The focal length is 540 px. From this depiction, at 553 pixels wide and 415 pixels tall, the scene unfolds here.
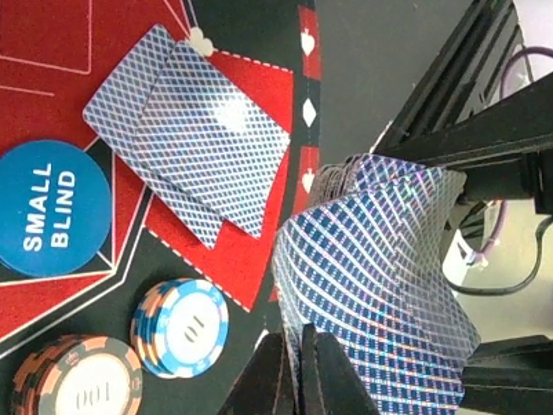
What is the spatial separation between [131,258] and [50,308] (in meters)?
0.037

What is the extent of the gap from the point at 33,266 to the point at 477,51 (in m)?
0.493

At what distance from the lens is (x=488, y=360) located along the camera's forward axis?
164mm

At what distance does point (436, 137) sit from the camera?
147 mm

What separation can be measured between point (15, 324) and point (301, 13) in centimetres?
22.4

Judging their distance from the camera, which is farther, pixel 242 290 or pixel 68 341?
pixel 242 290

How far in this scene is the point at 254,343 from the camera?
0.278 meters

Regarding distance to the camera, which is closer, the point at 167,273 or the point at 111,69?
the point at 111,69

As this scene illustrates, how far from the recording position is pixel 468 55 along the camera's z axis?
53.3 cm

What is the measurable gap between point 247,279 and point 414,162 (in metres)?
0.144

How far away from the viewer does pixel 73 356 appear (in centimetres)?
18.7

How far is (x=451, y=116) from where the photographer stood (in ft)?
1.569

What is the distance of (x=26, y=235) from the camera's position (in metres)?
0.188

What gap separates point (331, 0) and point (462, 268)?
0.270 metres

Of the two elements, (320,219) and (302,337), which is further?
(320,219)

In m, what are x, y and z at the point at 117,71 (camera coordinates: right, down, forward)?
(-0.064, -0.055, 0.218)

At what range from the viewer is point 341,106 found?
34.8 cm

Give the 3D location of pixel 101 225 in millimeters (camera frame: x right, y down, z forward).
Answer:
(-67, 7, 209)

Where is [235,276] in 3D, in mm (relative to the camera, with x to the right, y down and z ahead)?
(-20, 33, 268)

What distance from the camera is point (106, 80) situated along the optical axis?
21.3 cm

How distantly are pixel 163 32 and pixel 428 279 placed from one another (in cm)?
15.7

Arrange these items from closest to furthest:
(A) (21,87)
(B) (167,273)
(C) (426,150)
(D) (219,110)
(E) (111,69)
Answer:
(C) (426,150) < (A) (21,87) < (E) (111,69) < (B) (167,273) < (D) (219,110)

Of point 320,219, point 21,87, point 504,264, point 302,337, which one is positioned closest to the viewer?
point 302,337
